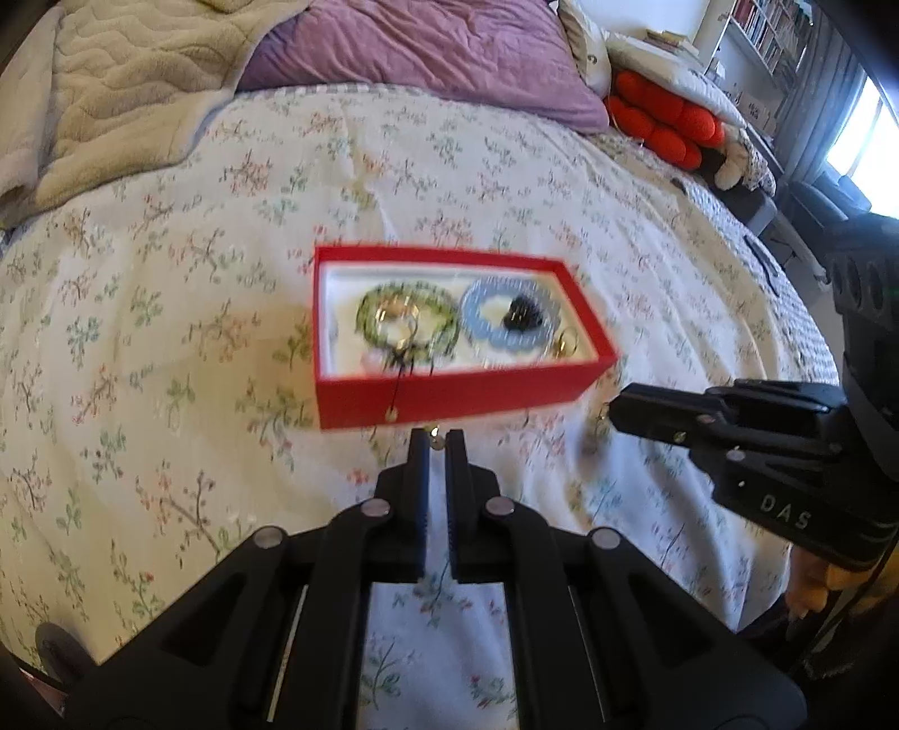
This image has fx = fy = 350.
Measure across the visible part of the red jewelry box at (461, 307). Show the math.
Physical size ≈ 10.6 cm
Opposite edges: (457, 249), (469, 415)
Size in pixels = √((469 − 457)² + (415 − 249)²) = 166 px
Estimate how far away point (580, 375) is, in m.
0.20
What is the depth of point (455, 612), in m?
0.14
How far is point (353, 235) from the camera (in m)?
0.27
